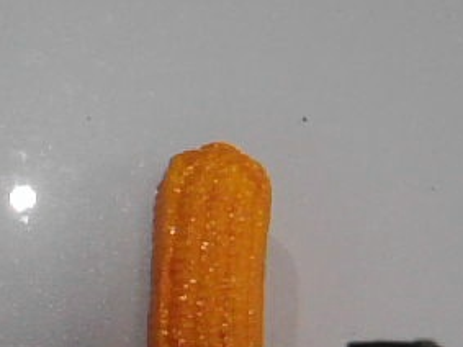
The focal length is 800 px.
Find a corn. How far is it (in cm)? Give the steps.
Location: (213, 193)
Edge pixels: (150, 329), (263, 334)
Size in pixels = √((263 − 150)² + (334 − 329)²) = 113 px
True size ≈ 3.9 cm
Distance = focal length × true size ÷ size in pixels = 800 × 3.9 ÷ 113 = 27.6 cm
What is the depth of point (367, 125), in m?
0.364
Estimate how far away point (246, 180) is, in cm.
30.2
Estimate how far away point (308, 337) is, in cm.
31.2
